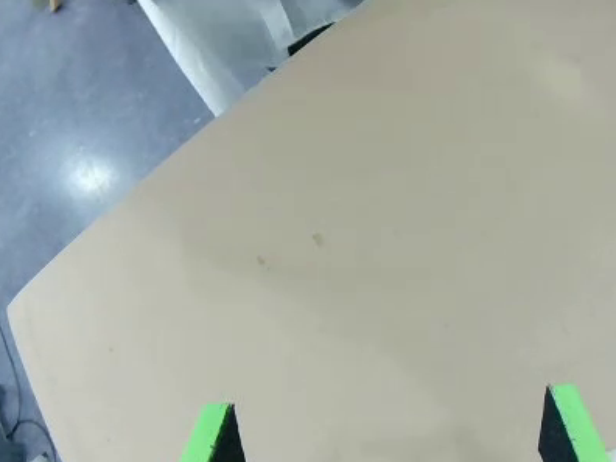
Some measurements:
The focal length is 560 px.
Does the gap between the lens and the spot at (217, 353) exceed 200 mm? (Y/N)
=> Y
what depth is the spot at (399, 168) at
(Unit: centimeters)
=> Close to 49.2 cm.
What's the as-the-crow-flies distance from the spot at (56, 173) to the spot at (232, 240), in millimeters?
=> I get 1582 mm.
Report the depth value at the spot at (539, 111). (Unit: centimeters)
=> About 46.0 cm from the camera.
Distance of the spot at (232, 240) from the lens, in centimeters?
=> The depth is 53.1 cm.
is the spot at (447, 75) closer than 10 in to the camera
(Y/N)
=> N
